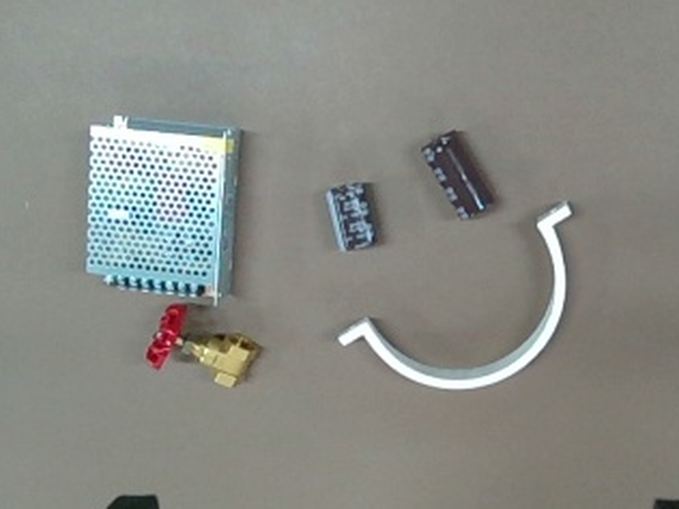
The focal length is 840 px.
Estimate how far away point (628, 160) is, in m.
0.623
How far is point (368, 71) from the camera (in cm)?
61.9
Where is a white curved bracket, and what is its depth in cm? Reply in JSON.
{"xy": [490, 372], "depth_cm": 63.3}
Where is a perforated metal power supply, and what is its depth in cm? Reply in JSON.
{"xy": [162, 177], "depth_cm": 60.0}
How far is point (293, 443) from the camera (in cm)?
66.6
